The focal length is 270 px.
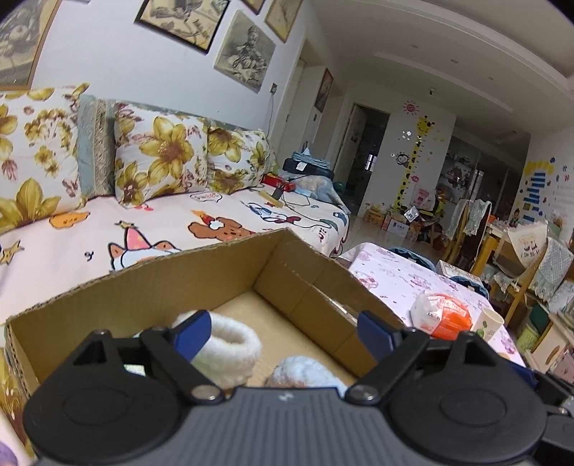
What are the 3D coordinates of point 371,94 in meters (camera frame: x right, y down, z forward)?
(1.384, -2.520, 3.617)

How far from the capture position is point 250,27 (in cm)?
126.2

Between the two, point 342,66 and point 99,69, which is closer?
point 99,69

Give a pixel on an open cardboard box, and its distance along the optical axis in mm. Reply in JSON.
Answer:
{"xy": [315, 283], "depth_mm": 313}

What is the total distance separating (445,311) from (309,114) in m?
2.882

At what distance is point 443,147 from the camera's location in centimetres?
344.7

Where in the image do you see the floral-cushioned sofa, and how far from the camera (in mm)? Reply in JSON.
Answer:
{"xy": [169, 168], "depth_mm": 889}

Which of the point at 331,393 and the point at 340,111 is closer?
the point at 331,393

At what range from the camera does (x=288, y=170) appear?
203.3 centimetres

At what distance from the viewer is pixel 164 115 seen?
0.841m

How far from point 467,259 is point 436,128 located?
8.363ft

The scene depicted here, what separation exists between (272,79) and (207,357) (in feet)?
7.096

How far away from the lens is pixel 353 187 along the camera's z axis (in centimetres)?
497.2

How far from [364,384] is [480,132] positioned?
16.405 ft

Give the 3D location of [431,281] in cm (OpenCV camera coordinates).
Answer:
(48.9, 10.2, 79.8)

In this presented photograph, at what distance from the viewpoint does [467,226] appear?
2.018 m

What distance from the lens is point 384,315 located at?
284 millimetres

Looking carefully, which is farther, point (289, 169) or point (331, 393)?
point (289, 169)

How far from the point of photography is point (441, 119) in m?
3.327
